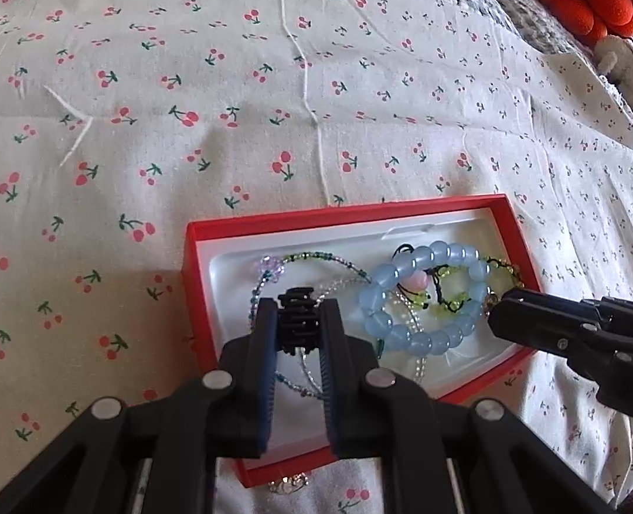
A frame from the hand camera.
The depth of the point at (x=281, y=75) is 8.4 inches.
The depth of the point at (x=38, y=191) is 5.4 inches.
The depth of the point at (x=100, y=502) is 1.7 inches.
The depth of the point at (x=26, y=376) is 4.4 inches.
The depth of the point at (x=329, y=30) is 10.4 inches.
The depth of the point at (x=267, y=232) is 5.5 inches.
